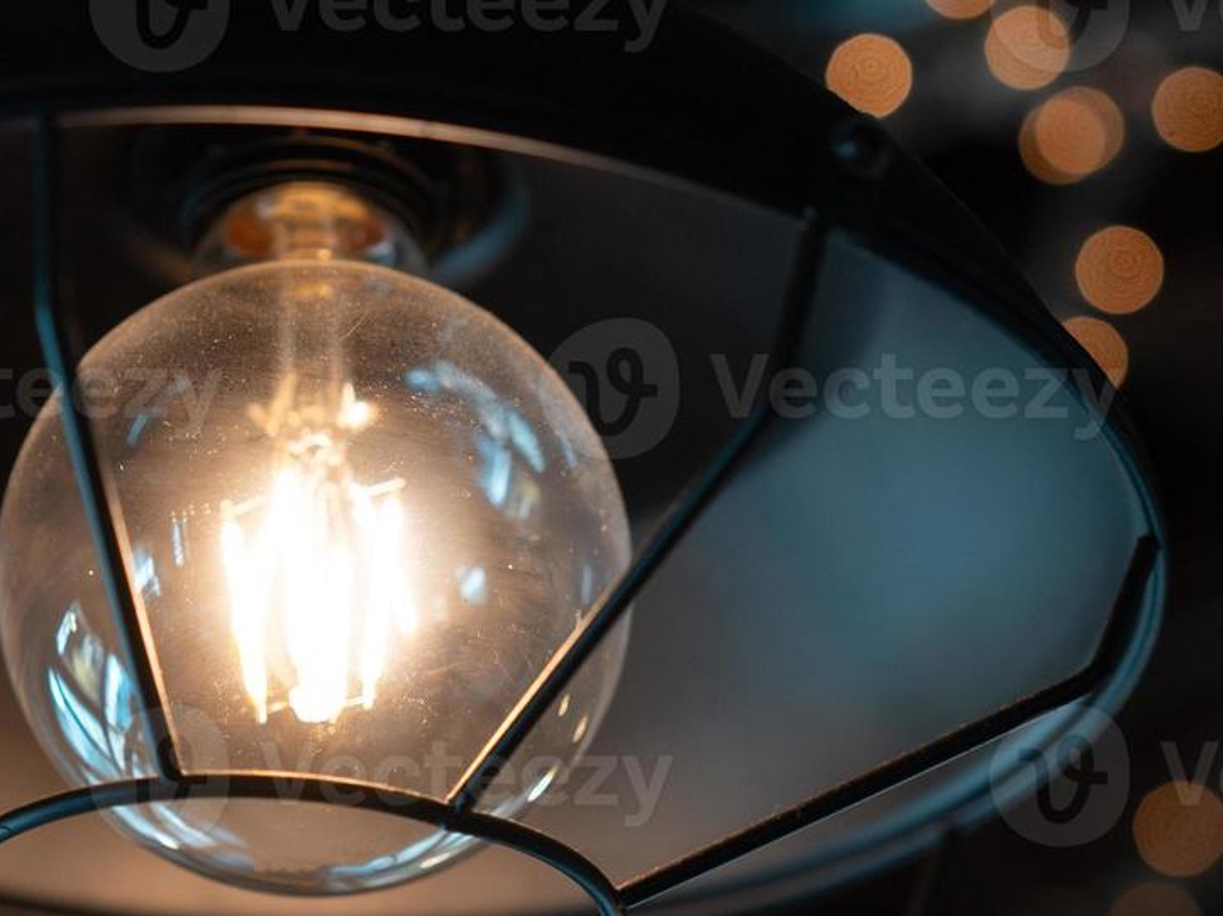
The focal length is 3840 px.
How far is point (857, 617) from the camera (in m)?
0.667
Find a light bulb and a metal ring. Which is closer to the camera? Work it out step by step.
Light bulb: at (314, 562), depth ~ 59.2 cm
Metal ring: at (276, 791), depth ~ 53.5 cm
Compare the depths: 53.5 < 59.2
Closer: metal ring
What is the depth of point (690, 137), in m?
0.517
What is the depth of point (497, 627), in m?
0.597
